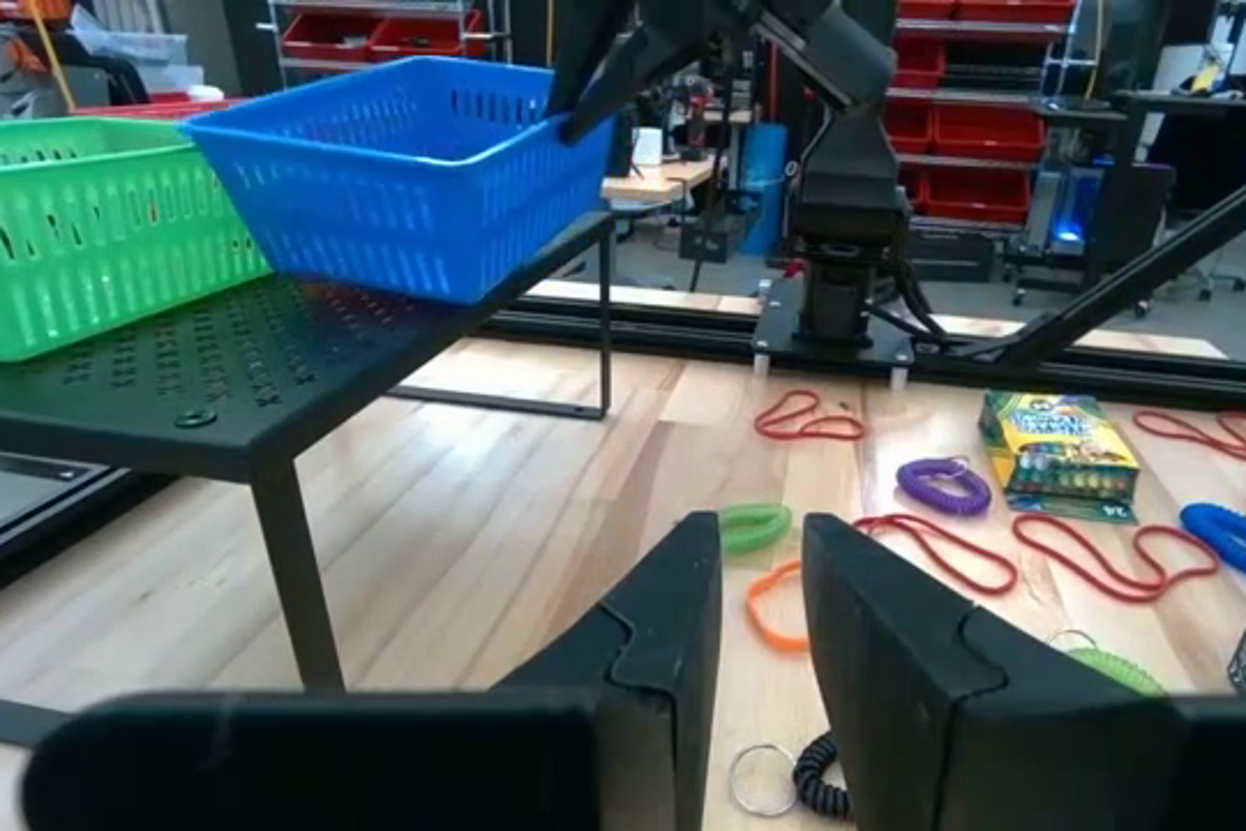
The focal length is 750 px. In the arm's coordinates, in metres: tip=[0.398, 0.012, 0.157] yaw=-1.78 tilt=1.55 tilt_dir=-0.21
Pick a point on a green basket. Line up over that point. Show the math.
Green basket: at (98, 227)
Where the gripper would land: below the picture
Error right in the picture ≈ -0.206 m
Error up in the picture ≈ 0.153 m
Picture right, in the arm's axes = (cos(yaw), sin(yaw)) = (cos(-1.78), sin(-1.78)) = (-0.208, -0.978)
Picture up, in the arm's axes = (-sin(yaw), cos(yaw)) = (0.978, -0.208)
Move = error right × picture right + error up × picture up = -0.206 × (-0.208, -0.978) + 0.153 × (0.978, -0.208) = (0.192, 0.170) m
Target = tip + move = (0.398, 0.012) + (0.192, 0.170) = (0.590, 0.182) m
Length of the move = √(0.192² + 0.170²) = 0.256 m
Already lined up (within 0.02 m)? 0.256 ≥ 0.02, so no
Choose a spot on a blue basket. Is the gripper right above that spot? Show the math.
Blue basket: at (404, 181)
Where the gripper would land: below the picture
Error right in the picture ≈ -0.104 m
Error up in the picture ≈ 0.155 m
Picture right, in the arm's axes = (cos(yaw), sin(yaw)) = (cos(-1.78), sin(-1.78)) = (-0.208, -0.978)
Picture up, in the arm's axes = (-sin(yaw), cos(yaw)) = (0.978, -0.208)
Move = error right × picture right + error up × picture up = -0.104 × (-0.208, -0.978) + 0.155 × (0.978, -0.208) = (0.173, 0.069) m
Target = tip + move = (0.398, 0.012) + (0.173, 0.069) = (0.571, 0.081) m
Length of the move = √(0.173² + 0.069²) = 0.186 m
Lined up (within 0.02 m)? 0.186 ≥ 0.02, so no
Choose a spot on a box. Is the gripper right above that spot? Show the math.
Box: at (1062, 458)
Where the gripper would land: below the picture
Error right in the picture ≈ 0.205 m
Error up in the picture ≈ 0.300 m
Picture right, in the arm's axes = (cos(yaw), sin(yaw)) = (cos(-1.78), sin(-1.78)) = (-0.208, -0.978)
Picture up, in the arm's axes = (-sin(yaw), cos(yaw)) = (0.978, -0.208)
Move = error right × picture right + error up × picture up = 0.205 × (-0.208, -0.978) + 0.300 × (0.978, -0.208) = (0.251, -0.263) m
Target = tip + move = (0.398, 0.012) + (0.251, -0.263) = (0.649, -0.251) m
Length of the move = √(0.251² + (-0.263)²) = 0.364 m
Lined up (within 0.02 m)? 0.364 ≥ 0.02, so no
